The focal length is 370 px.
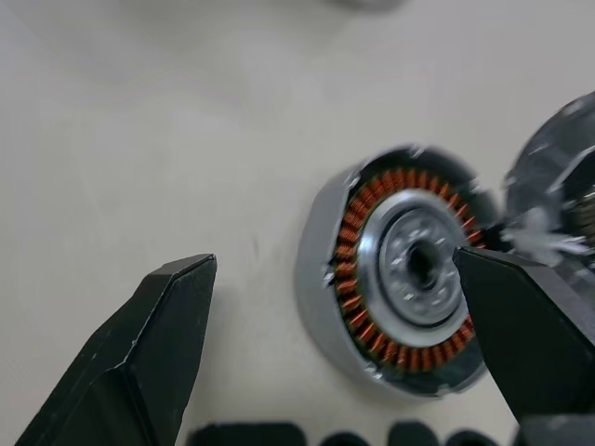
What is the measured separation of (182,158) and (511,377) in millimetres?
113

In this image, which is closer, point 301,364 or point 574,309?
point 574,309

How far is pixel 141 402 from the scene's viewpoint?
0.06 metres

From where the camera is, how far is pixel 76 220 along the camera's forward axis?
0.360ft

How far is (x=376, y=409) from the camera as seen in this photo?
135 millimetres

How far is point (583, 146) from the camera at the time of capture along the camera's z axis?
11.5 centimetres

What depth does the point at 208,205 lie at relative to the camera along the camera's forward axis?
0.13m

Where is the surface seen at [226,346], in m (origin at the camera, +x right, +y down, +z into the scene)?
(-0.021, 0.040, 0.118)

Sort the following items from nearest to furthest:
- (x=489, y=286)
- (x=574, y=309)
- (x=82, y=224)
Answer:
(x=574, y=309) → (x=489, y=286) → (x=82, y=224)

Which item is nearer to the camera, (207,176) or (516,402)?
(516,402)

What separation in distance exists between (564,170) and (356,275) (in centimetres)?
7.7

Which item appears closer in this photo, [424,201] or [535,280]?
[535,280]

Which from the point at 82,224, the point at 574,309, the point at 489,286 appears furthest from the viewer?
the point at 82,224

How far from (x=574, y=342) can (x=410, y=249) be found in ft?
0.25

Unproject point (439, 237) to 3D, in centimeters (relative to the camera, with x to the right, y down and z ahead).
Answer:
(5.6, 0.6, 14.0)

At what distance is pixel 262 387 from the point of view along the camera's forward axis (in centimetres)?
11.9

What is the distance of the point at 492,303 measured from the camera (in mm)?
84

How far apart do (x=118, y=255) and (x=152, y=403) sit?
6.2cm

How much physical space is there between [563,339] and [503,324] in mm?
17

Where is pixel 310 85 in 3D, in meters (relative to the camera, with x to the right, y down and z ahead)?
(0.007, -0.058, 0.156)

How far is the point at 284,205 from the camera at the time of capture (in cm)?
14.0

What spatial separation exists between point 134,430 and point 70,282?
0.06 meters

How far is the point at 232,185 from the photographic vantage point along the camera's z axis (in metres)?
0.13
